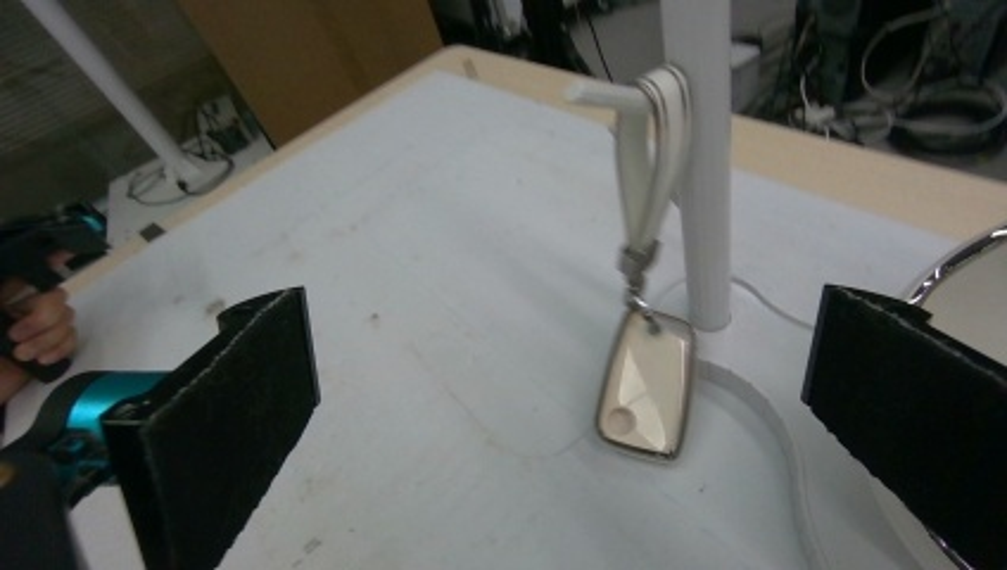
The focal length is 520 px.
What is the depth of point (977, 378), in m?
0.062
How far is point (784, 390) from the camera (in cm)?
22.4
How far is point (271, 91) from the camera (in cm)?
178.7
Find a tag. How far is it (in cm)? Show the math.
Location: (649, 381)
Edge pixels: (635, 453), (658, 315)
Span in the image = sqrt((658 - 635)**2 + (453 - 315)**2) = 140 px
Actual span ~ 7.0 cm
Distance = focal length * actual span / span in the image = 520 * 7.0 / 140 = 26.0 cm
